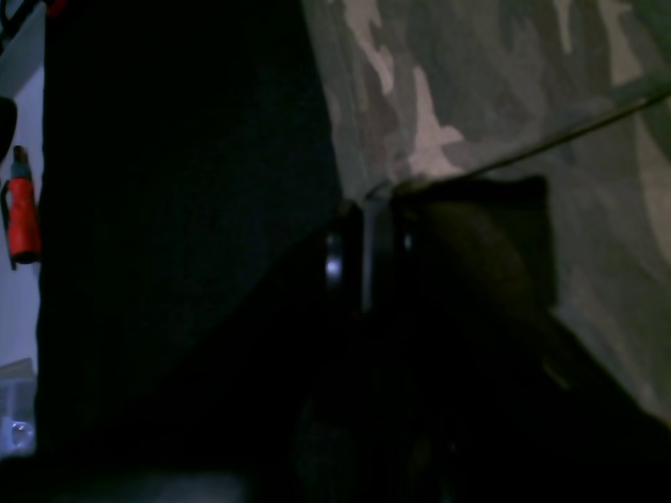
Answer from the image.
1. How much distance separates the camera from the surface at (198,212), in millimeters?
211 millimeters
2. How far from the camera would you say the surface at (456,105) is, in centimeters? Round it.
13 centimeters
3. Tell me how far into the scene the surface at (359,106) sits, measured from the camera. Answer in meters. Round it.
0.15 meters
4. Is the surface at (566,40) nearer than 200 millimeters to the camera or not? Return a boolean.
true
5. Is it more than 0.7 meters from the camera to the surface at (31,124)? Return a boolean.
false
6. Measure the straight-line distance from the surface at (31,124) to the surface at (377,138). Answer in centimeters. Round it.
39 centimeters
